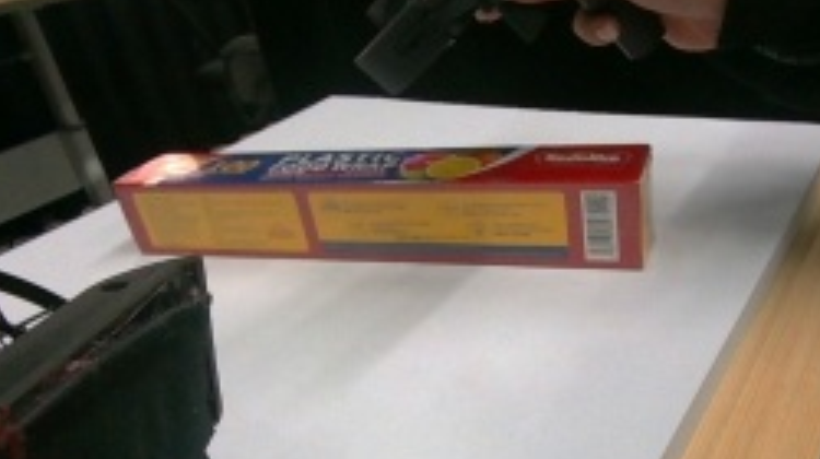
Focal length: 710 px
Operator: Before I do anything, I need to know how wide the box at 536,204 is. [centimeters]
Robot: approx. 6.7 cm
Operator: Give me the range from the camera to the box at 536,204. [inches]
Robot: approx. 15.1 in
